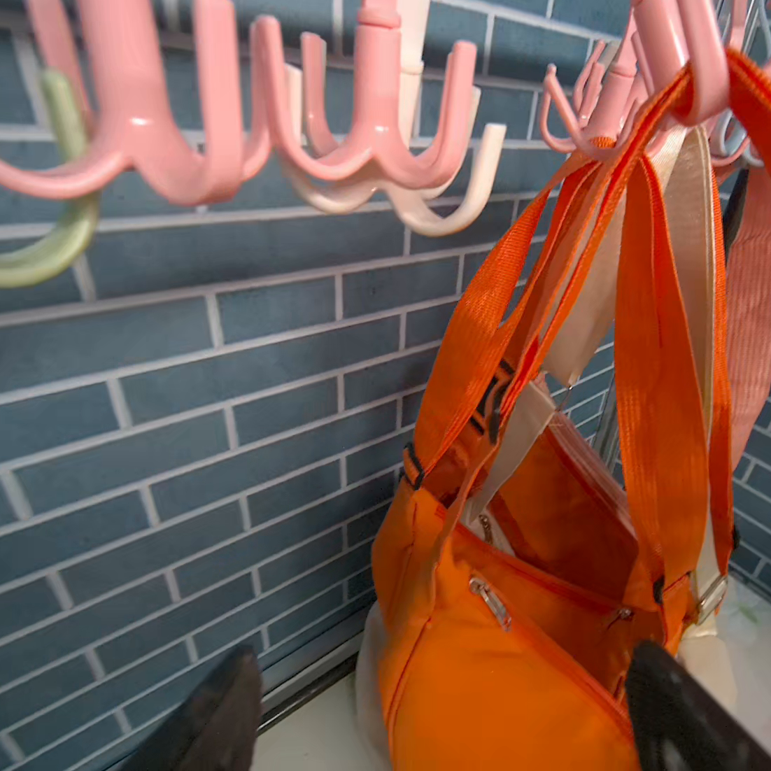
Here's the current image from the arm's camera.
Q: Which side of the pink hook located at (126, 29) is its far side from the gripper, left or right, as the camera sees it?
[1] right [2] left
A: [2] left
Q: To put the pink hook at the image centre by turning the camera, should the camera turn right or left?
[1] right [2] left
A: [2] left
